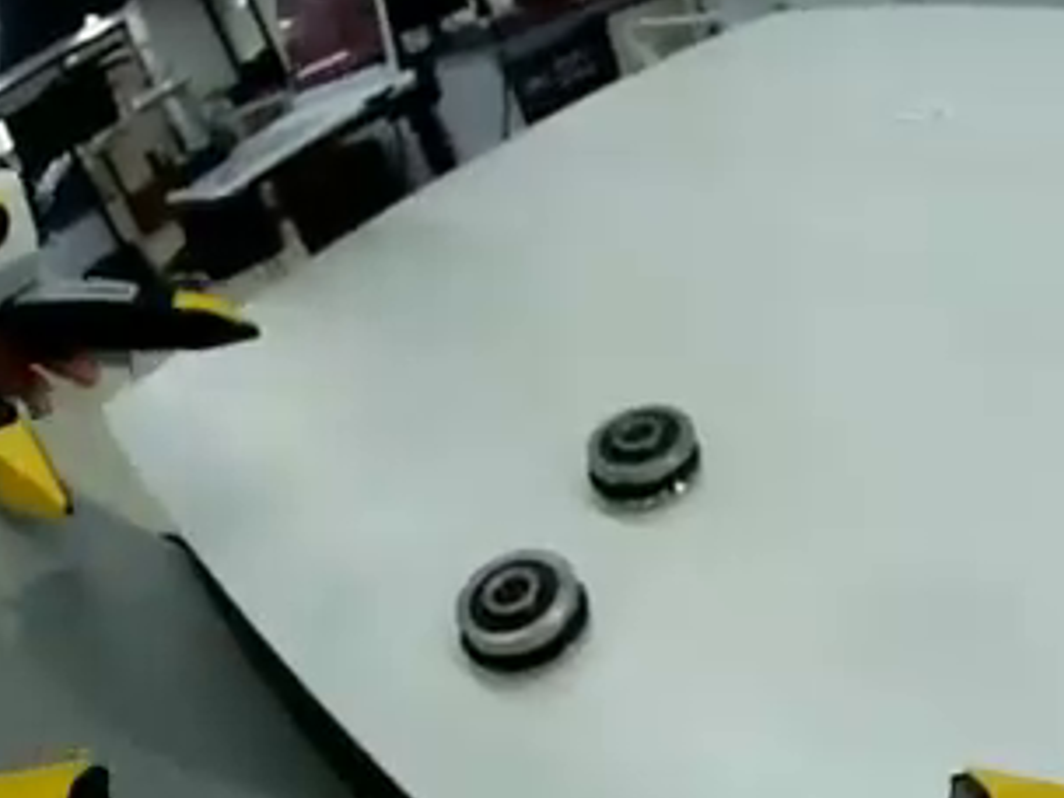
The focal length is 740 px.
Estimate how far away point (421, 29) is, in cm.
265.6
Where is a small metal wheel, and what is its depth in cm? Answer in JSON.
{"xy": [526, 607], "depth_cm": 22.8}
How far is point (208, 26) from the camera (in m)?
4.561
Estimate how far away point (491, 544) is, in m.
0.286
